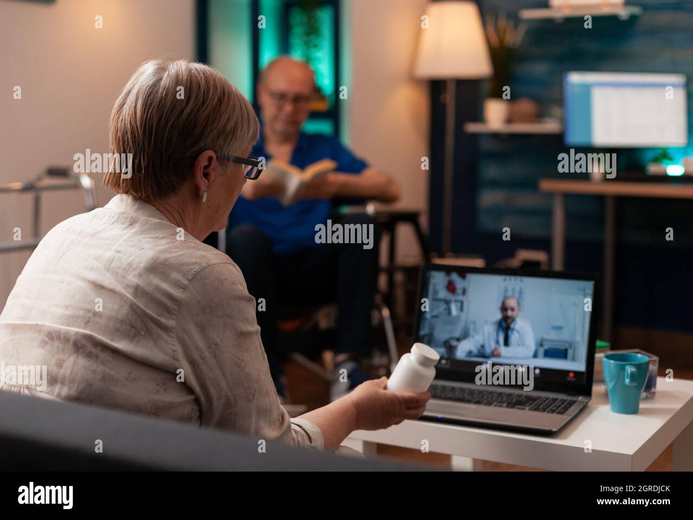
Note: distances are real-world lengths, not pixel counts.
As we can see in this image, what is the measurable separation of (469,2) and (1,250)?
117 inches

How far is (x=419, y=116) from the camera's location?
488cm

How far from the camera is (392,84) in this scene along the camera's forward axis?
4.59 metres

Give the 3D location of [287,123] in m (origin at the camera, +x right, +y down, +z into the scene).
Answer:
(-0.23, -0.53, 3.29)

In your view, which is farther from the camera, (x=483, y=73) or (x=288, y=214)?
(x=483, y=73)

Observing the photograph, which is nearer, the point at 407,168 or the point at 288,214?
the point at 288,214

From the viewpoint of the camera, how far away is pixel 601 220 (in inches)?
174

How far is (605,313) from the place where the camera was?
14.1ft

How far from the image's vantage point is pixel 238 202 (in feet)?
10.3

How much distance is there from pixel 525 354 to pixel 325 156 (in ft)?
5.81

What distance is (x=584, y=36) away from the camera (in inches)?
171

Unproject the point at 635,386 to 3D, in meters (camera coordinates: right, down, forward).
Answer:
(0.53, 0.23, 1.57)

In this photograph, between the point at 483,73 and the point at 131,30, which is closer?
the point at 131,30

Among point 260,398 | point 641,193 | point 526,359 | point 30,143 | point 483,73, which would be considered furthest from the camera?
point 483,73

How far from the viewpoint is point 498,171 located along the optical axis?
4706 mm

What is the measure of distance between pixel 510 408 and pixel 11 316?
36.0 inches

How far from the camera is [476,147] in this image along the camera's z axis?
4776 millimetres

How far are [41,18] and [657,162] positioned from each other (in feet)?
9.25

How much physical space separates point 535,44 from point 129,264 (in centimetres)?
386

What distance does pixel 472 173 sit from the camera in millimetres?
4811

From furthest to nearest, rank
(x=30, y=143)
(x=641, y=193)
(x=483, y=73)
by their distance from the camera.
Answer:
(x=483, y=73) > (x=641, y=193) > (x=30, y=143)

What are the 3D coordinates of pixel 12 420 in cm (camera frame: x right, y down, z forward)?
(-27, 13, 68)

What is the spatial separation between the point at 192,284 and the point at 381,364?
7.95 ft
